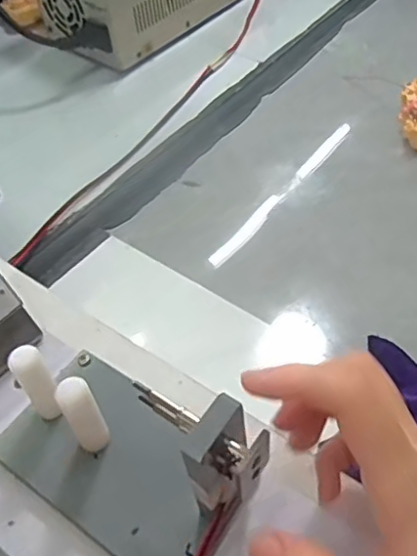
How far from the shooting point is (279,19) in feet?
2.313

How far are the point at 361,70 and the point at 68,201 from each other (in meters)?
0.352

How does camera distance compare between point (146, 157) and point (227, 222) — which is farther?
point (146, 157)

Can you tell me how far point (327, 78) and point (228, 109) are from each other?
122 mm

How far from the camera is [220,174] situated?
21.24 inches

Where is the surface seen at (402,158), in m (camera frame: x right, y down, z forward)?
(0.184, -0.112, 0.533)

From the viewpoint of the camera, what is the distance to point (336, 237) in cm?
46.9

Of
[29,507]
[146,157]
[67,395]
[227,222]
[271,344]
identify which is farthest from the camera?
[146,157]

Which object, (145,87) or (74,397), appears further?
(145,87)

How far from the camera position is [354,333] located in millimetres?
419

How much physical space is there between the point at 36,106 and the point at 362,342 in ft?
1.460

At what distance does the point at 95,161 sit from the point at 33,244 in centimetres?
12.4

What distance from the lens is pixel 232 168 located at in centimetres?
54.2

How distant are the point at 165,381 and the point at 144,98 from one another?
1.289 ft

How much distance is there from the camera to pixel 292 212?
476 mm

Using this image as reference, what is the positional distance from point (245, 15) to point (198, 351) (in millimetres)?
494

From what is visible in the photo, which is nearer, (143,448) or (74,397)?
(74,397)

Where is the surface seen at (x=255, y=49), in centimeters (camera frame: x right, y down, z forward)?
(5.5, -27.1, 66.9)

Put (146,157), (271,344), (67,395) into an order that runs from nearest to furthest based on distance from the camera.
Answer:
1. (67,395)
2. (271,344)
3. (146,157)

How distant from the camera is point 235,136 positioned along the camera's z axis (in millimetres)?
572

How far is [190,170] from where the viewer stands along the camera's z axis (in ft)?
1.794

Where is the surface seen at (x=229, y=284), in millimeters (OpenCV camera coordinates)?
(16, 5, 459)

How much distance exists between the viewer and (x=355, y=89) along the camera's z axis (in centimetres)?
61.0
